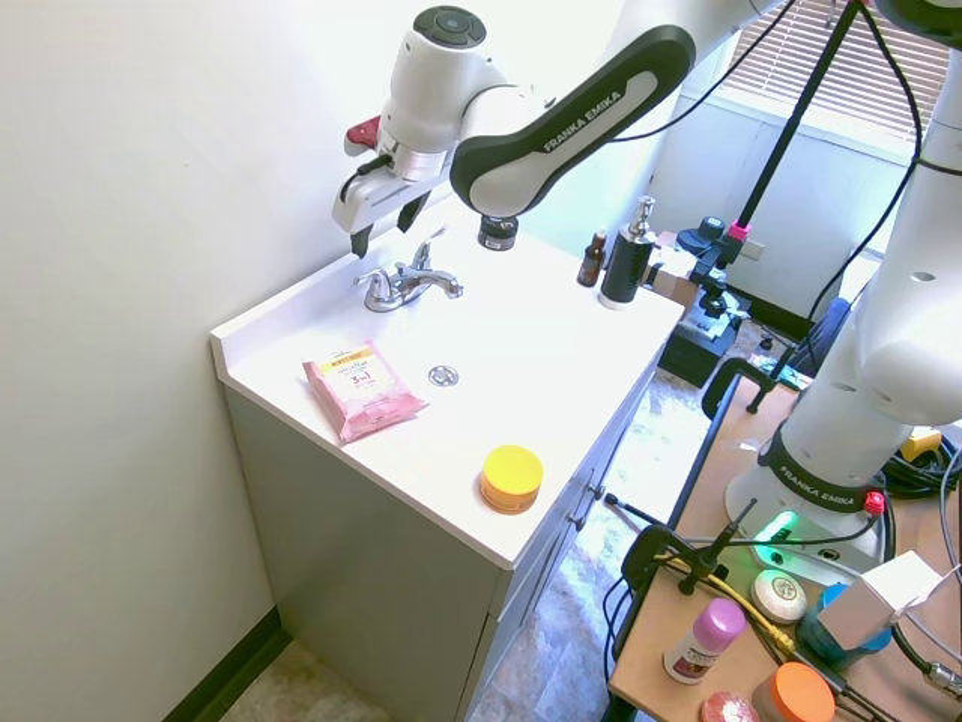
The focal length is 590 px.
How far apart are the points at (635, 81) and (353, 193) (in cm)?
33.2
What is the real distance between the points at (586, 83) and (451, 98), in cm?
15.2
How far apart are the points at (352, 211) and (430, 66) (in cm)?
19.2
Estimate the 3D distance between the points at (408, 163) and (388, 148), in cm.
2.7
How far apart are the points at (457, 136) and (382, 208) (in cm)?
13.4
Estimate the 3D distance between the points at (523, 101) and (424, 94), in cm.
10.3
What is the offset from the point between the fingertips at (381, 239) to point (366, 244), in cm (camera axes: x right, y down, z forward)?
-1.1, 1.8, -5.8
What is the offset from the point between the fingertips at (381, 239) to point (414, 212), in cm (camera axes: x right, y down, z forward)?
5.0, -3.6, -1.6
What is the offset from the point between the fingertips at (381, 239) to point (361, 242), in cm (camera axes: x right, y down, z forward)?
-1.6, 1.7, -6.4
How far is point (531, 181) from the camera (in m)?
0.587
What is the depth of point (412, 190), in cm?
76.8
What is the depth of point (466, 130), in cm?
61.5
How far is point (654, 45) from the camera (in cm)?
49.1
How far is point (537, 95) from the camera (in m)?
0.633
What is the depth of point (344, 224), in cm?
72.1
